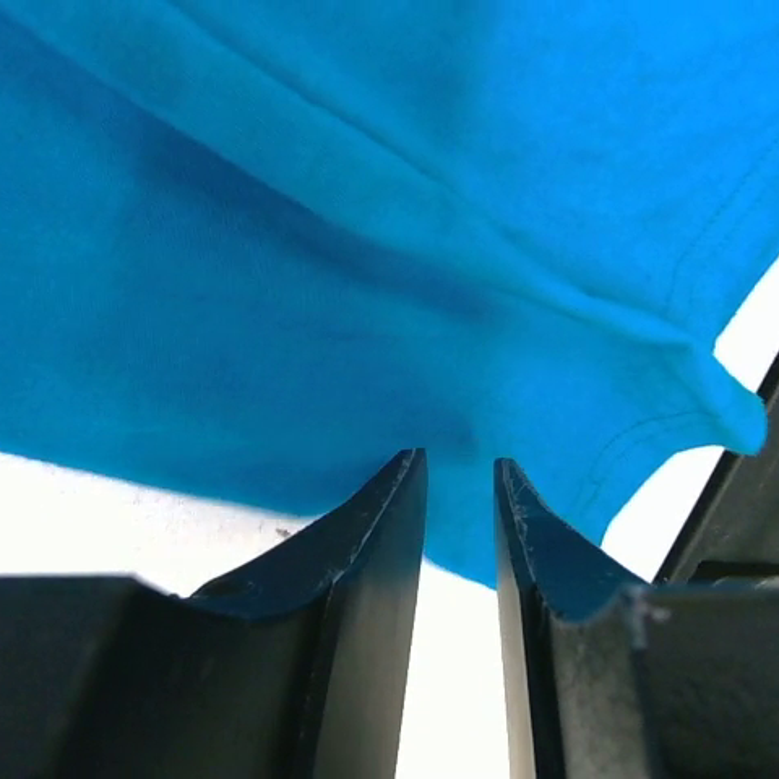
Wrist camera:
**Question:** For alignment with the blue fabric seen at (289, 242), would you move the gripper left or right?
**Answer:** Left

